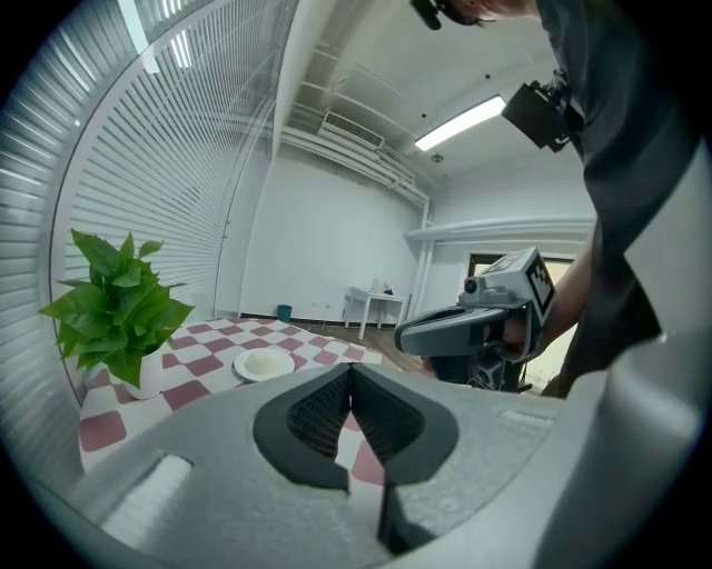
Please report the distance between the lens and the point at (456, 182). Roughly 2.59 metres.
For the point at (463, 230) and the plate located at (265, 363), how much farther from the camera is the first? 1.81 metres behind.
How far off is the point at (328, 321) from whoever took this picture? 2.72 metres or so.
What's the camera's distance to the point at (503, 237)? It's about 1.96 metres away.
